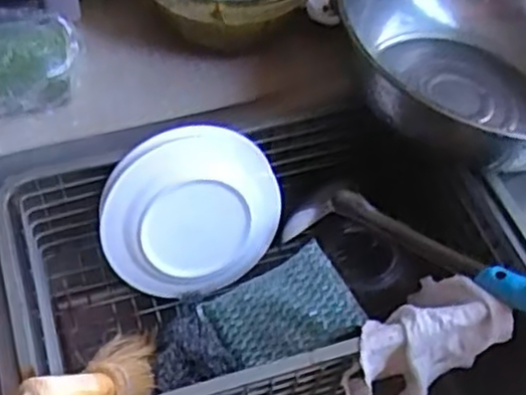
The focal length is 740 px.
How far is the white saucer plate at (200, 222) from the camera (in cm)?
59.9
